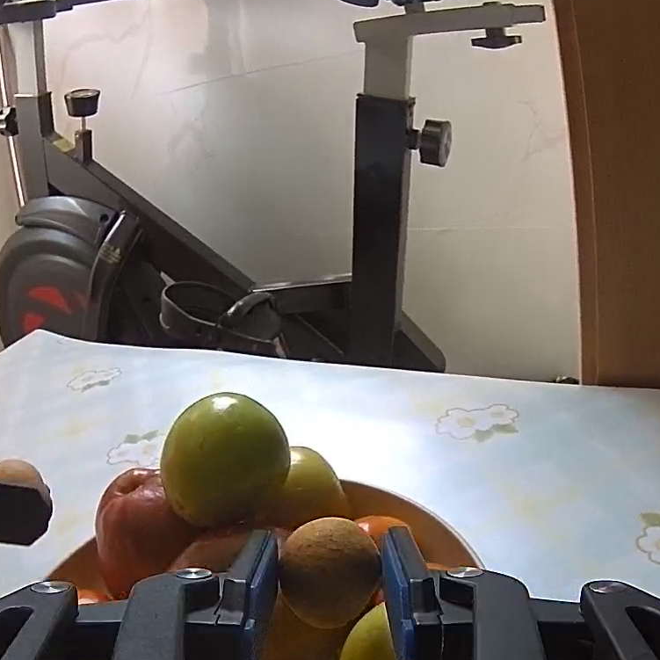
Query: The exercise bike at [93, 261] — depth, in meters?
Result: I'd estimate 0.953 m.
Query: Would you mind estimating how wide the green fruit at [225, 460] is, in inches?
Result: I'd put it at 1.9 in.
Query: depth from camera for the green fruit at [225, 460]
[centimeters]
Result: Close to 21.7 cm.
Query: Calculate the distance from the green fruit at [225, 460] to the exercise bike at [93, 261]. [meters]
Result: Straight line: 0.837 m.
